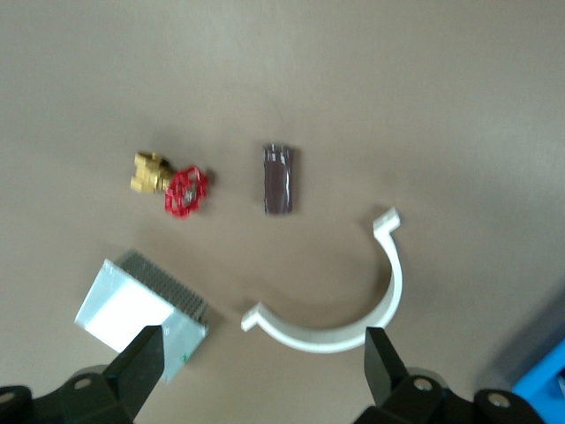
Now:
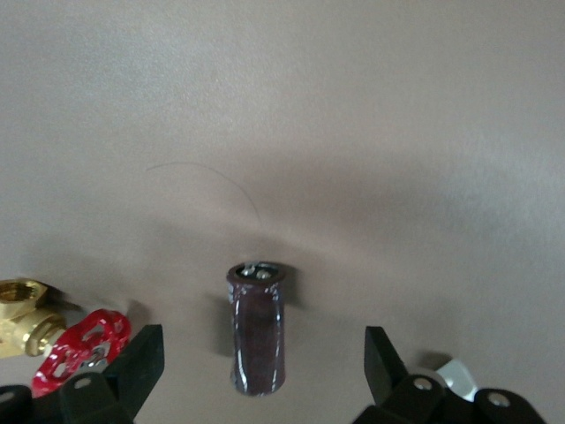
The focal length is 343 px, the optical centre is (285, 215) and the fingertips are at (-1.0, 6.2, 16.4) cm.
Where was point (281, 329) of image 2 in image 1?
[289, 180]
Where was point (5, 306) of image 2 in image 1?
[146, 161]
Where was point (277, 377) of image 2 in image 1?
[287, 206]
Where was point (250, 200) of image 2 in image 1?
[277, 109]
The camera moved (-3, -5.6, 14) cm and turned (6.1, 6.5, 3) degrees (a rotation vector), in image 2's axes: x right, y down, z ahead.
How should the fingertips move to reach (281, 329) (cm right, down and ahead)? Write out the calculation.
Match in image 1: (289, 180)
Lens distortion: small
Corrected for the turn = (289, 180) rotated by (-6.1, -6.5, -3) degrees = (249, 217)
Shift in y = 217 - 329 = -112 px
Pixels from centre = 217 - 215 = 2 px
Depth = (focal length · move down - pixels from centre · move ahead) / shift = (343 · (-5.6) - 2 · 14) / (-112) = (-1920.8 - 28) / (-112) = -1948.8 / (-112) = 17.4 cm
Right of the camera = (x - centre x) · depth / focal length = (281 - 285) · 17.4 / 343 = -0.2 cm
Down from the camera = (y - centre y) · depth / focal length = (329 - 215) · 17.4 / 343 = 5.8 cm
From the fingertips = (right, down, depth) - fingertips = (-0.2, 5.8, 17.4) - (-1.0, 6.2, 16.4) = (0.8, -0.4, 1.0) cm
Is that point where the fingertips would close? maybe
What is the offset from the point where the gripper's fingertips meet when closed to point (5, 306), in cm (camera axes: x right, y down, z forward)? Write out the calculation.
Match in image 1: (146, 161)
Lens distortion: small
Corrected for the turn = (146, 161) rotated by (-6.1, -6.5, -3) degrees = (98, 205)
Shift in y = 205 - 306 = -101 px
Pixels from centre = 205 - 215 = -10 px
Depth = (focal length · move down - pixels from centre · move ahead) / shift = (343 · (-5.6) - (-10) · 14) / (-101) = (-1920.8 - (-140)) / (-101) = -1780.8 / (-101) = 17.6 cm
Right of the camera = (x - centre x) · depth / focal length = (5 - 285) · 17.6 / 343 = -14.4 cm
Down from the camera = (y - centre y) · depth / focal length = (306 - 215) · 17.6 / 343 = 4.7 cm
From the fingertips = (right, down, depth) - fingertips = (-14.4, 4.7, 17.6) - (-1.0, 6.2, 16.4) = (-13.4, -1.5, 1.2) cm
Is that point where the fingertips would close? no
